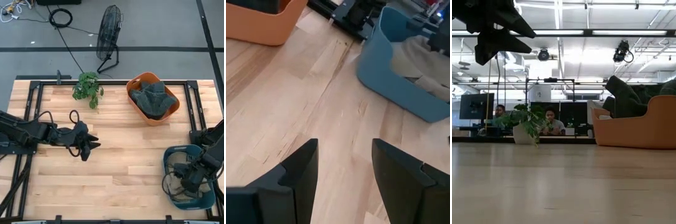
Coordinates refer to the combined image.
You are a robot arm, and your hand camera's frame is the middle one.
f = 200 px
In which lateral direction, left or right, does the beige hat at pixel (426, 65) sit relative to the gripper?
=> Right!
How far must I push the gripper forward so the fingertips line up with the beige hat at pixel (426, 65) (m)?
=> Estimated 0.321 metres.
